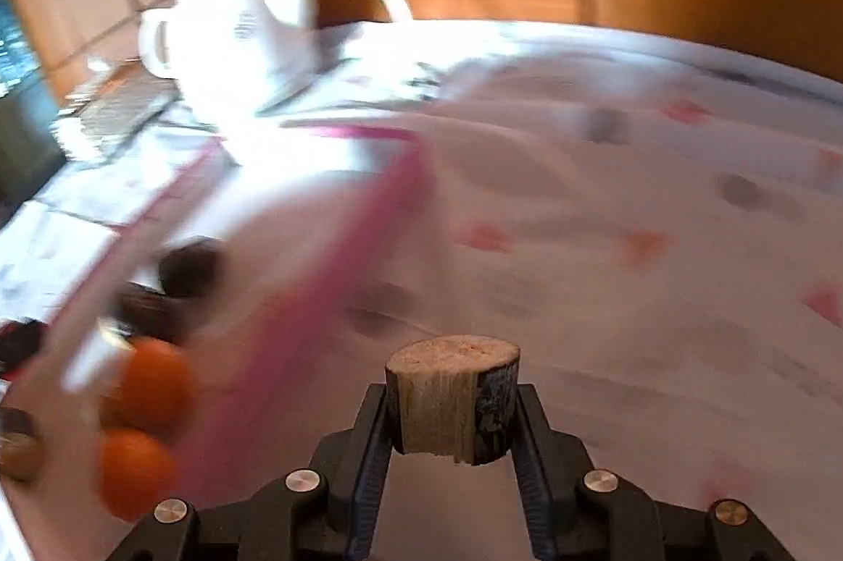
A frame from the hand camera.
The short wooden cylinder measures 3.1 cm across.
